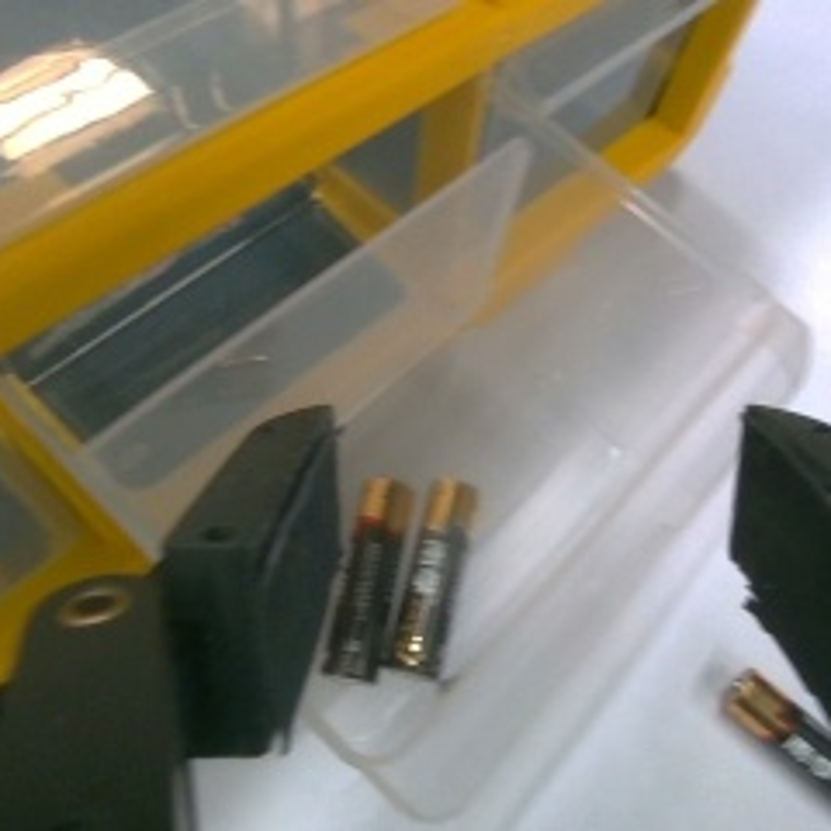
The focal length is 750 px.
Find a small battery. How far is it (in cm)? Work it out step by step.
Location: (434, 573)
Edges: (414, 670), (454, 484)
Apparent size = √((454 - 414)² + (670 - 484)²) = 190 px
Real size ≈ 4.6 cm
Distance from the camera = focal length × real size / apparent size = 750 × 4.6 / 190 = 18.2 cm
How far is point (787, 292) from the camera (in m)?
0.29
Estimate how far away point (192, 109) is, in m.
0.12
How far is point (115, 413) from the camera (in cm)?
21.3
